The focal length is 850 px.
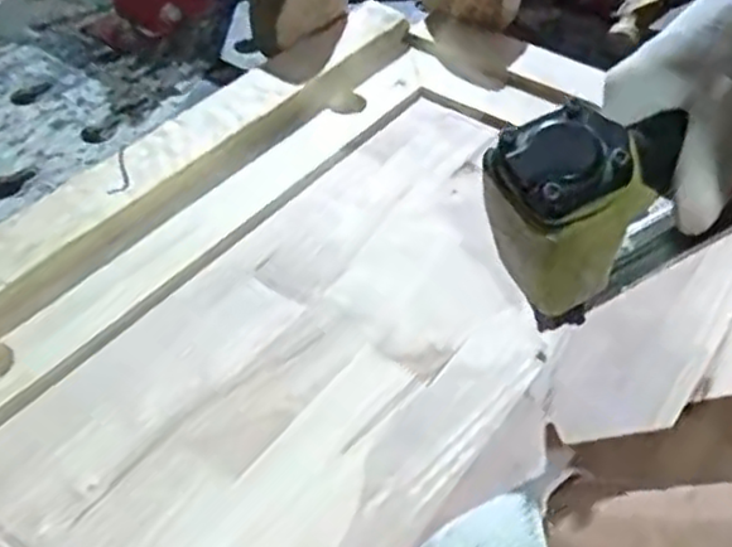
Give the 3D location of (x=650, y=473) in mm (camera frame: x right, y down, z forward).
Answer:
(160, 113, 472)

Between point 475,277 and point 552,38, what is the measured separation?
1.187ft

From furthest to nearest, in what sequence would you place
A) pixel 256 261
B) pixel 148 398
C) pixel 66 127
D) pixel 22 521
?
1. pixel 66 127
2. pixel 256 261
3. pixel 148 398
4. pixel 22 521

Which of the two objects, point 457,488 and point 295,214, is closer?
point 457,488

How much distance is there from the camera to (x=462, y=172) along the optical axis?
0.669m

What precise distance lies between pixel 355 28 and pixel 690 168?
0.451 meters

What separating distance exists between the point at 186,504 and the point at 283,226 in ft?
0.734

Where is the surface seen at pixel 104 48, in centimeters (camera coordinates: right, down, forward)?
(-23.9, -20.8, 81.1)

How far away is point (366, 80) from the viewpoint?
2.440ft

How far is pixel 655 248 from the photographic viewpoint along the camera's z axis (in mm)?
483

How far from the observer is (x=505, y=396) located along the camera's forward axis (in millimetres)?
522

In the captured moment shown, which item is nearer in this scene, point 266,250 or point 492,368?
point 492,368

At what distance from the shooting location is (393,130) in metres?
0.706

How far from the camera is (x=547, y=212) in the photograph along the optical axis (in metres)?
0.360

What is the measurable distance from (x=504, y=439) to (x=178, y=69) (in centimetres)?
48.3

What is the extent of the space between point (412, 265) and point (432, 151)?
12.3cm

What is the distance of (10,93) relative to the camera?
768 mm

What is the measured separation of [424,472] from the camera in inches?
19.04

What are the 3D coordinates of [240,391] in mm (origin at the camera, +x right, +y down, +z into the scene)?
(-73, 70, 527)

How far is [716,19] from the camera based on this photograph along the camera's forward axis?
37.6 centimetres

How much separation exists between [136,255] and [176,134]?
4.26 inches

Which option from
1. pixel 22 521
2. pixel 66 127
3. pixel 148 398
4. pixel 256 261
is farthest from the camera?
pixel 66 127

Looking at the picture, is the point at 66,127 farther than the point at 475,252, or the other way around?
the point at 66,127
